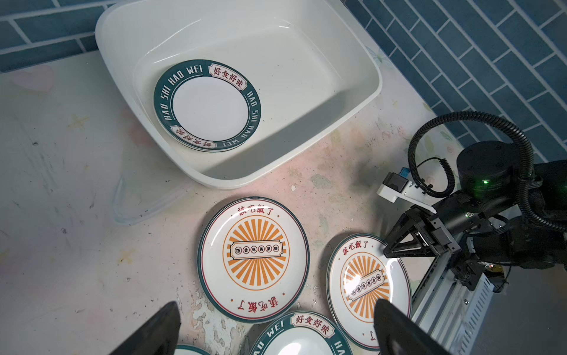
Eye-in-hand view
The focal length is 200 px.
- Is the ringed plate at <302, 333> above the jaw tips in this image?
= no
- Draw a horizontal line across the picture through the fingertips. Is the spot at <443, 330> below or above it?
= below
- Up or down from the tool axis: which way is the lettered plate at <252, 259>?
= down
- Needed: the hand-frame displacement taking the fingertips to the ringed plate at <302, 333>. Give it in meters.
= 0.039 right, then 0.239 down, then 0.119 forward
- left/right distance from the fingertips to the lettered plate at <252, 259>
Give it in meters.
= 0.040 left
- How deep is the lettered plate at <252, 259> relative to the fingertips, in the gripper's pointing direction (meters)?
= 0.179
